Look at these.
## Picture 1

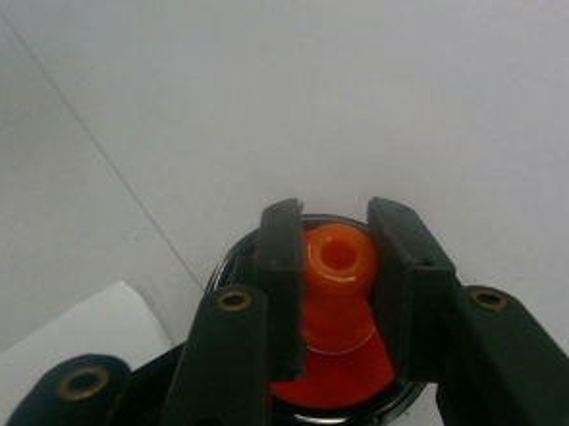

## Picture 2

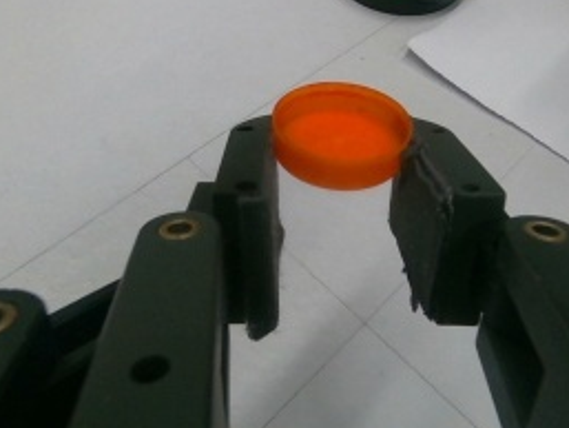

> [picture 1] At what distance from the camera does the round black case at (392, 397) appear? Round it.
Around 4 inches
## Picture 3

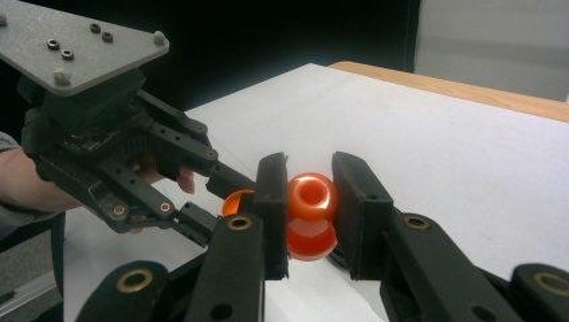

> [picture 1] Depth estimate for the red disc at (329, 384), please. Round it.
Around 4 inches
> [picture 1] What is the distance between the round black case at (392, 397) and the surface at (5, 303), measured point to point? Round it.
Around 5 inches
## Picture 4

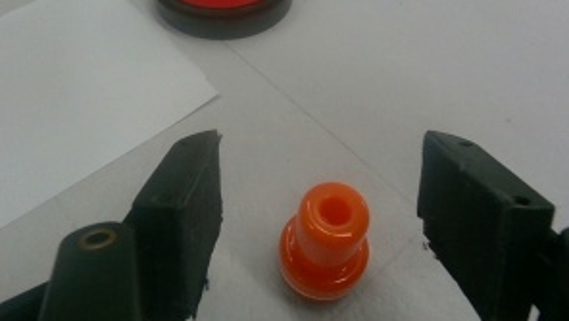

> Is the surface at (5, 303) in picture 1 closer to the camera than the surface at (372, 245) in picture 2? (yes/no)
Yes
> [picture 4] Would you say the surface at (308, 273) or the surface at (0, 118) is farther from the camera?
The surface at (0, 118)
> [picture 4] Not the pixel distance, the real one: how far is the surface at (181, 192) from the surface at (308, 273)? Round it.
Around 2 inches
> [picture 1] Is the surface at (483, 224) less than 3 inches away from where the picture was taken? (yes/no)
No
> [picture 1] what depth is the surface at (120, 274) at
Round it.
Around 6 inches
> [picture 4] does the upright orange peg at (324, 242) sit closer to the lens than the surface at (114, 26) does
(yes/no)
Yes
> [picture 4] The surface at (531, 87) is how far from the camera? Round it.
Around 7 inches
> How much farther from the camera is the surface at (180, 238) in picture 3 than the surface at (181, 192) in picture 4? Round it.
8 inches
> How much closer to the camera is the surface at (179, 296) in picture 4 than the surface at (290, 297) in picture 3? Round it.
5 inches
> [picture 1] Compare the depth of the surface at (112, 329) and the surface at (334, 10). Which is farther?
The surface at (334, 10)
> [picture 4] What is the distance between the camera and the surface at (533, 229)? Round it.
Around 3 inches
